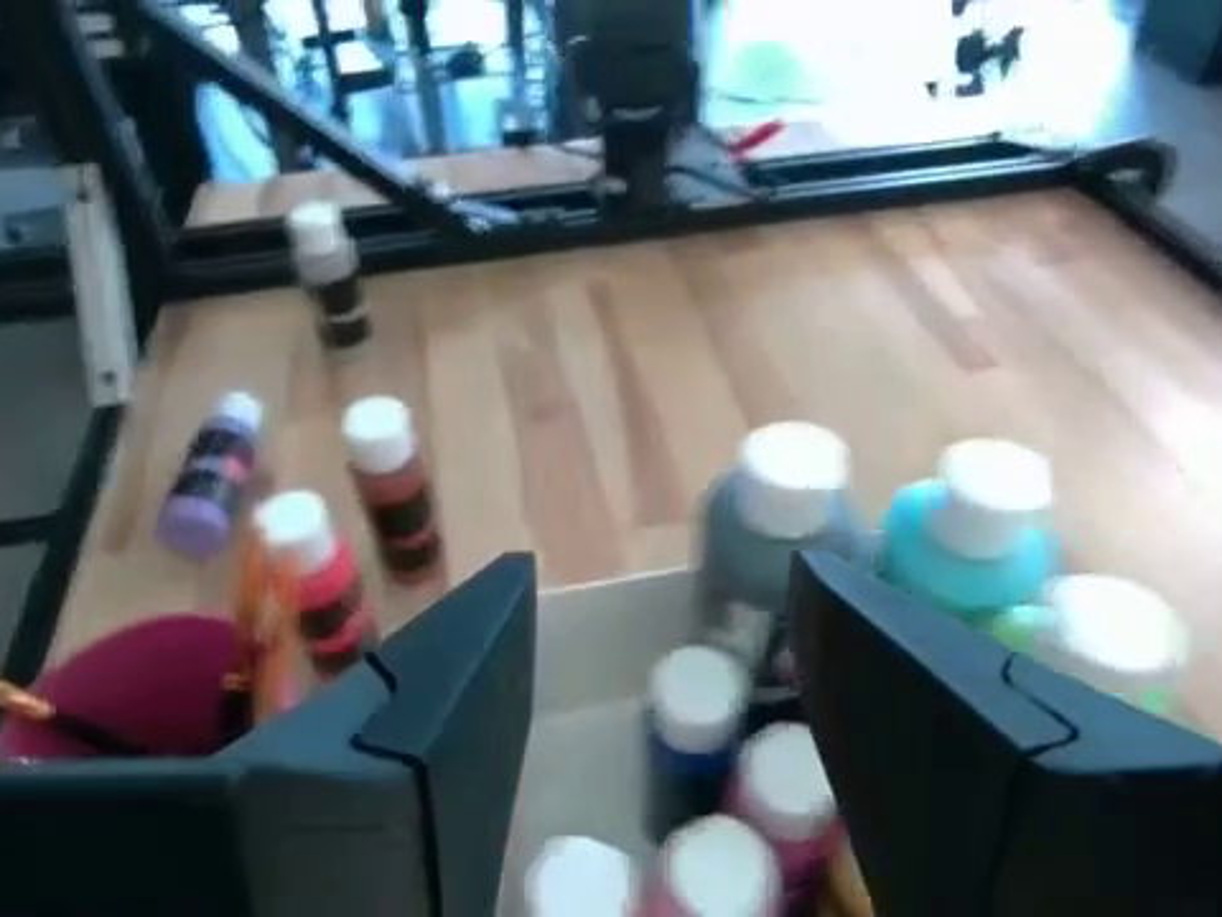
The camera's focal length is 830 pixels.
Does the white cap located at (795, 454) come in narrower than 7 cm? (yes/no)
Yes

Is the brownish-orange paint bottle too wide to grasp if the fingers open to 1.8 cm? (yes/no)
Yes

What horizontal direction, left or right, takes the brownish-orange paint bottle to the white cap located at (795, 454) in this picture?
right

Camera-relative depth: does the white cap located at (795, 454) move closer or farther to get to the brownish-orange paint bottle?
farther

